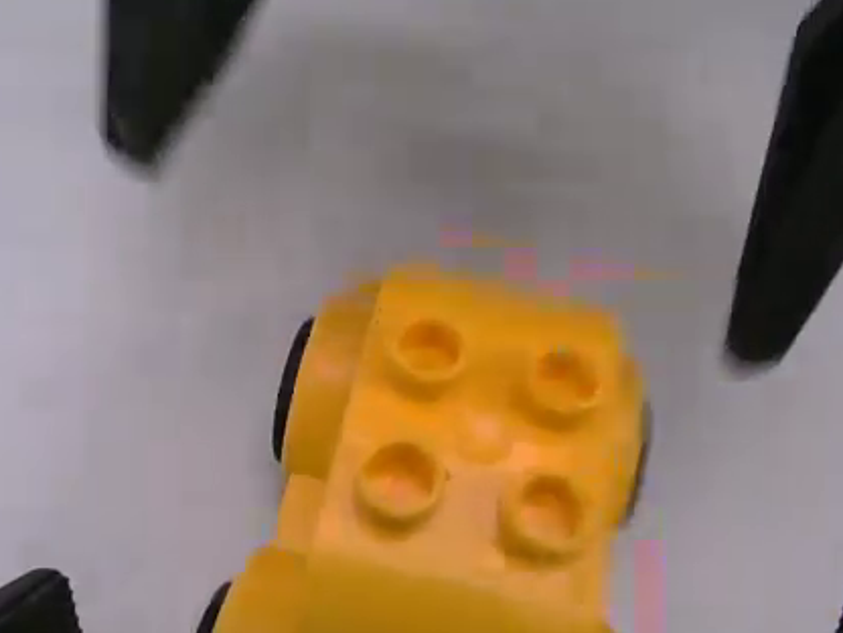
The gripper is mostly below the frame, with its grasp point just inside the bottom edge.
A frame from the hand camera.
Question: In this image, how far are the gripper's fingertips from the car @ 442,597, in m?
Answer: 0.010 meters

